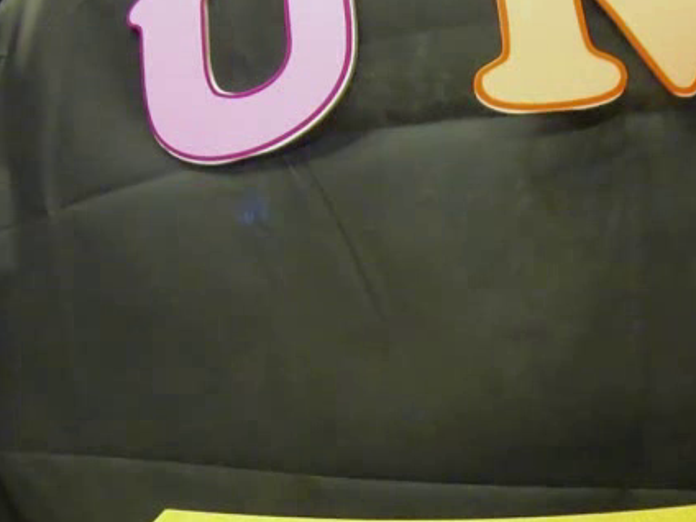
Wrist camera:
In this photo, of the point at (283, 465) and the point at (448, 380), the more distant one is the point at (283, 465).
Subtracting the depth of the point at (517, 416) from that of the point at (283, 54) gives 81 millimetres.
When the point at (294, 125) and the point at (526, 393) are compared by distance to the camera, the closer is the point at (526, 393).
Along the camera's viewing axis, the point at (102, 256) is 543 millimetres out.
